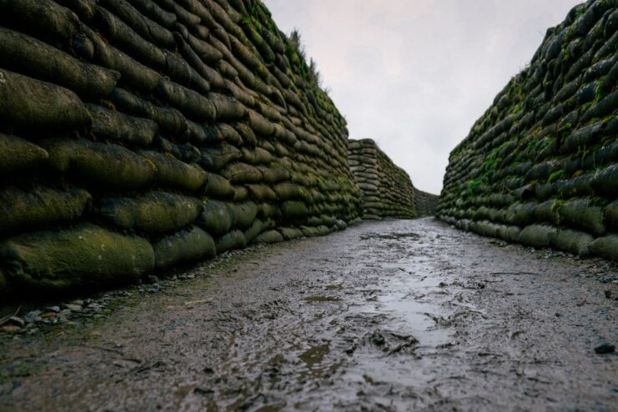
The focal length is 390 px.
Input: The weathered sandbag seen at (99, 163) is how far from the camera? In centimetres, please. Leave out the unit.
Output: 132.0
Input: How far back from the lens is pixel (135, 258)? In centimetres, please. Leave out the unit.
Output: 136.0
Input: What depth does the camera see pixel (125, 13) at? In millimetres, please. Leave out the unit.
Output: 1525
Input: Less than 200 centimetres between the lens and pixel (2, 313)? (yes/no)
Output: yes
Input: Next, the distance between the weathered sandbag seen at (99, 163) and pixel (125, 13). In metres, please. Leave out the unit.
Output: 0.642
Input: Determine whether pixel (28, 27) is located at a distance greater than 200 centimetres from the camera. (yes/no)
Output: no
